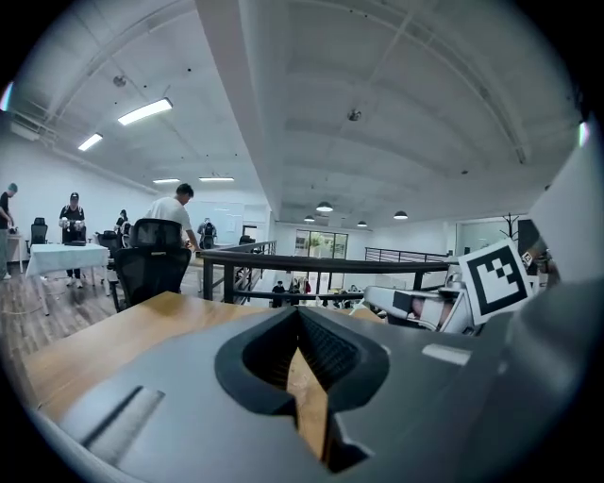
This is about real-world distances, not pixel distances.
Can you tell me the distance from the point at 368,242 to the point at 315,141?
6.093 m

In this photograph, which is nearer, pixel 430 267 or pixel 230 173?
pixel 430 267

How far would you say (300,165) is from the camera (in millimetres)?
4701

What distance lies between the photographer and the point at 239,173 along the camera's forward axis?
4.989 m

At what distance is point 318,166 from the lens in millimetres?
4679

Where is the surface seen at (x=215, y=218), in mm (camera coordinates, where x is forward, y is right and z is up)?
(4996, -3303, 843)

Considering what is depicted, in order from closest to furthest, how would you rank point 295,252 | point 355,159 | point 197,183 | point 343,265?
point 343,265
point 355,159
point 197,183
point 295,252

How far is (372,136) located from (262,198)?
14.491 feet

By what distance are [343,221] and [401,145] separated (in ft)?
15.669

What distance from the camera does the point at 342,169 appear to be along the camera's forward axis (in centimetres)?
466.2

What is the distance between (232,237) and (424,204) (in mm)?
8462

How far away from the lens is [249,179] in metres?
5.177

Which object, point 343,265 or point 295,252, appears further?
point 295,252

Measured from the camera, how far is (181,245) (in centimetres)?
82.8

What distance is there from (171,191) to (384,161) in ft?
26.251

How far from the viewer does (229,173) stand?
497.0 centimetres

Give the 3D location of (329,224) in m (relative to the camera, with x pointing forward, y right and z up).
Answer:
(7.322, 1.501, 0.795)

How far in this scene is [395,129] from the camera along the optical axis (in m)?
2.430

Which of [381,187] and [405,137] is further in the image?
[381,187]

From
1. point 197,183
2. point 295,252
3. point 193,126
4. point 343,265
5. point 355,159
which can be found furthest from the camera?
point 295,252

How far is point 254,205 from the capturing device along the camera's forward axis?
5598mm

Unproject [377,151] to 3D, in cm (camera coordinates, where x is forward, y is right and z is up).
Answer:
(338.1, 215.5, 252.8)

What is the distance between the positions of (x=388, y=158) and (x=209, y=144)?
5.456m
